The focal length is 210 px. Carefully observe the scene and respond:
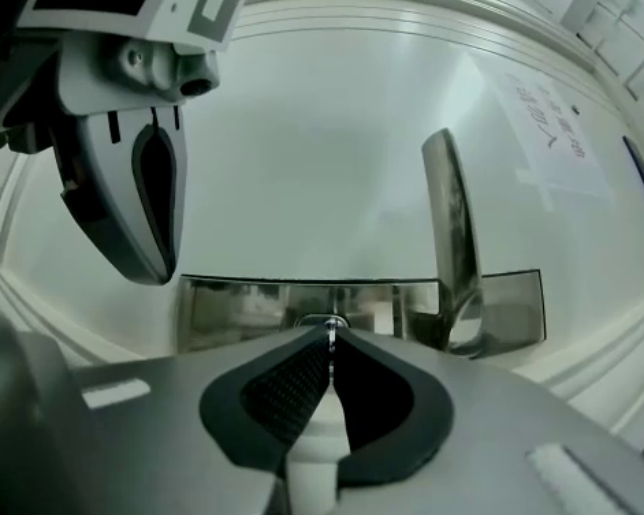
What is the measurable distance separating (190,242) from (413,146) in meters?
0.238

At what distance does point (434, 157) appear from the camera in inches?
4.18

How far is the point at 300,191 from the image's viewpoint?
0.178m

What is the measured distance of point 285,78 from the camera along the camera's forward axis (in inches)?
8.40

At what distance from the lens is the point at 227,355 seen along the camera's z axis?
8.4cm

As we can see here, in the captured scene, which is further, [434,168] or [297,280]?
[297,280]

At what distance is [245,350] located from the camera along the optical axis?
0.090 meters

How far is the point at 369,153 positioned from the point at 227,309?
187mm

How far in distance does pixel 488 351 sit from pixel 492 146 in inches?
8.73

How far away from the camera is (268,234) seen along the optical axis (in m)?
0.172

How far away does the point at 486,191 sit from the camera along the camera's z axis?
0.164 metres

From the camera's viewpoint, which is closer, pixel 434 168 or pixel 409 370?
pixel 409 370

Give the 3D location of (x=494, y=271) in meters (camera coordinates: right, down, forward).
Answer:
(0.153, 0.017, 0.151)

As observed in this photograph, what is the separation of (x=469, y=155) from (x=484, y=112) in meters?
0.097

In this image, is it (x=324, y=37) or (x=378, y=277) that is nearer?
(x=378, y=277)

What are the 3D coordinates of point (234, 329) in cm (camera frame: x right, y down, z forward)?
(-6.5, 5.5, 15.0)

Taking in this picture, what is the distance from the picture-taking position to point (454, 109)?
0.186 meters
